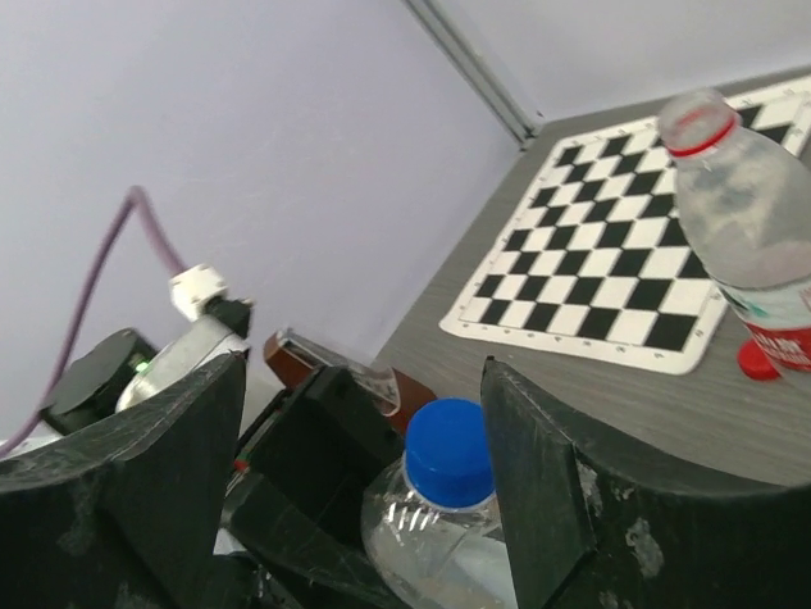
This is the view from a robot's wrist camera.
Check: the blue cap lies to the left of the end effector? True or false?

False.

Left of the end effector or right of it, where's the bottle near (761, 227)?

With the gripper as reference, the bottle near (761, 227) sits to the right.

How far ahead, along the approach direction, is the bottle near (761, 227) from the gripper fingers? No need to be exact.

The remaining forward travel before the fingers are even with the bottle near (761, 227) is 5 inches.

